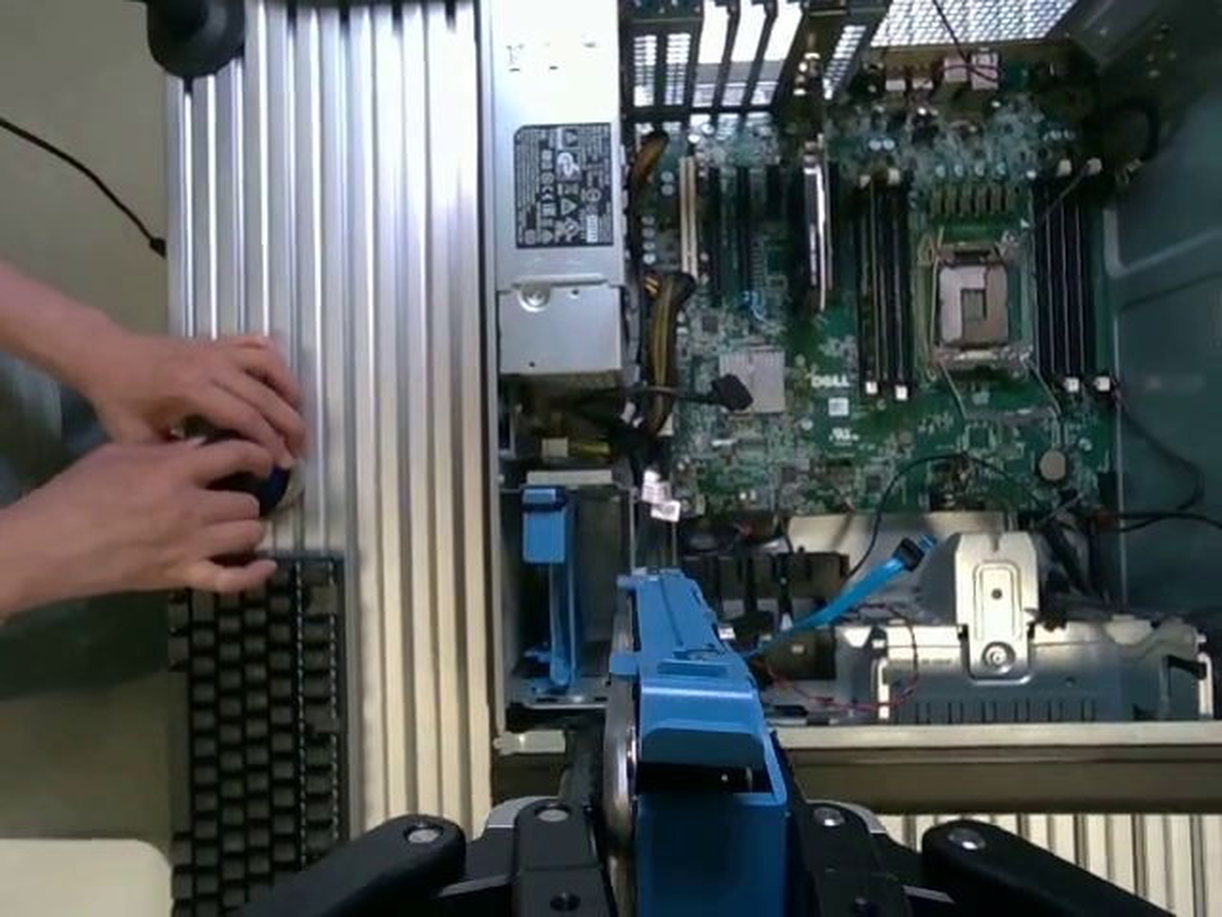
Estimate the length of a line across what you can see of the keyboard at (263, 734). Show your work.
True size ~ 11.0 cm
Edge pixels: (187, 735), (342, 733)
Apparent size = sqrt((342 - 187)**2 + (735 - 733)**2) = 155 px
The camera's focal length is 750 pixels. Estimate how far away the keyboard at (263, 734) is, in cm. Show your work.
Depth = focal length * true size / apparent size = 750 * 11.0 / 155 = 53.2 cm
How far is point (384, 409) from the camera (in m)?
0.57
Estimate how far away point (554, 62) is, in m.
0.39
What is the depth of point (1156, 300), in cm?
47.0
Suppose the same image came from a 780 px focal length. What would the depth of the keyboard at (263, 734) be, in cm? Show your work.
Depth = focal length * true size / apparent size = 780 * 11.0 / 155 = 55.4 cm
